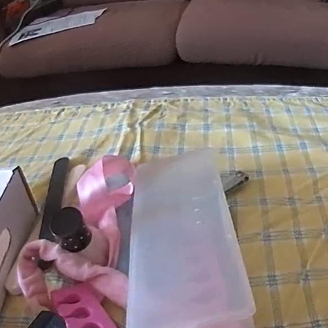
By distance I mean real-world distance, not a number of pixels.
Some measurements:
**Question:** How far is the spot at (209,299) to the spot at (96,80)?
**Answer:** Roughly 0.96 metres

**Question:** Determine whether the spot at (96,80) is located at a distance greater than 0.79 metres from the camera.
**Answer:** Yes

**Question:** i need the depth for the spot at (281,210)
**Answer:** Roughly 0.32 metres

**Question:** Between the spot at (209,299) and the spot at (260,145), which is further from where the shot was taken?
**Answer:** The spot at (260,145)

**Question:** Does the spot at (136,4) or the spot at (243,279) sit farther from the camera?
**Answer:** The spot at (136,4)

**Question:** is the camera less than 2 metres away from the spot at (187,14)
**Answer:** Yes

